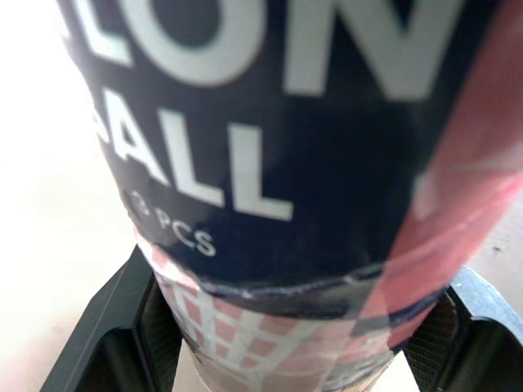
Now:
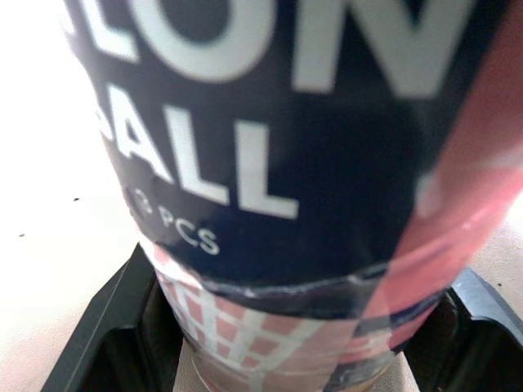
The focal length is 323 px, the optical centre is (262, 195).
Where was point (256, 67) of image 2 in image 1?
moved
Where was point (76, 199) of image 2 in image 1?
hidden
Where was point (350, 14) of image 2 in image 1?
on the gripper
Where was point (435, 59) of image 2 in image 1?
moved
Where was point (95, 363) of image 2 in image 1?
on the gripper
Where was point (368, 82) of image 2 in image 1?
on the gripper
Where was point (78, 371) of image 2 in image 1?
on the gripper
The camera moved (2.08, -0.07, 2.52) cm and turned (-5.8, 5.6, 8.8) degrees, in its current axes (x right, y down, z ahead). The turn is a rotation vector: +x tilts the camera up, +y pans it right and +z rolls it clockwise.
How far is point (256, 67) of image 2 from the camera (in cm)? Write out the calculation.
In image 1: it moved, so can't triangulate
Estimated depth ≈ 3.2 cm
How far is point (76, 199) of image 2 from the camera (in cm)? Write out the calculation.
In image 1: hidden, so can't triangulate
Estimated depth ≈ 11.6 cm
